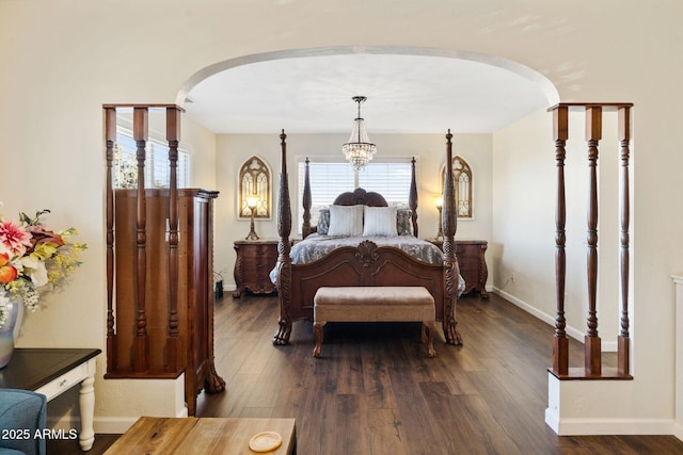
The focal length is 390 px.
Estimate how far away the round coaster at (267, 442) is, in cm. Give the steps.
Edges: (248, 444), (282, 440)
Real size ~ 12.2 cm
Size in pixels = sqrt((282 - 248)**2 + (444 - 440)**2) = 34 px
Distance = focal length * real size / size in pixels = 390 * 12.2 / 34 = 139.9 cm
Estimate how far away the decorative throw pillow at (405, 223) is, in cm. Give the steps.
Edges: (403, 208), (405, 235)
Real size ~ 40.5 cm
Size in pixels = sqrt((405 - 403)**2 + (235 - 208)**2) = 27 px
Distance = focal length * real size / size in pixels = 390 * 40.5 / 27 = 585.0 cm
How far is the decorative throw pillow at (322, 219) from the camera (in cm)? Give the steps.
Edges: (326, 207), (321, 235)
Real size ~ 40.6 cm
Size in pixels = sqrt((326 - 321)**2 + (235 - 207)**2) = 28 px
Distance = focal length * real size / size in pixels = 390 * 40.6 / 28 = 565.5 cm
